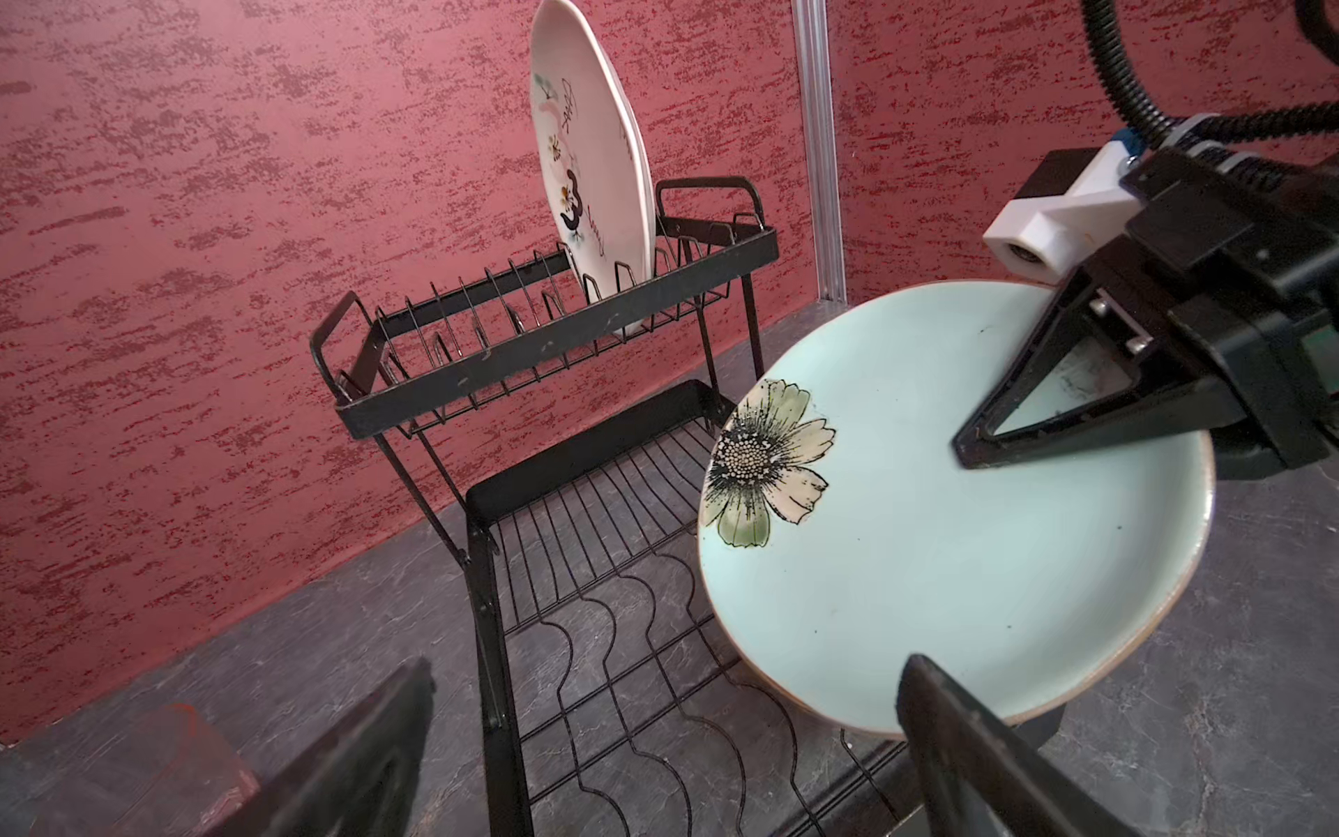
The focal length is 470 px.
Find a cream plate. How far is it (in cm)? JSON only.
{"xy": [1015, 570], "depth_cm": 16.4}
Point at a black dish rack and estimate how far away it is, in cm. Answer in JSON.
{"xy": [639, 736], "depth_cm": 29.9}
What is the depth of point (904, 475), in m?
0.212
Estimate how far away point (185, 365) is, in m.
0.461
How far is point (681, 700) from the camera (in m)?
0.304
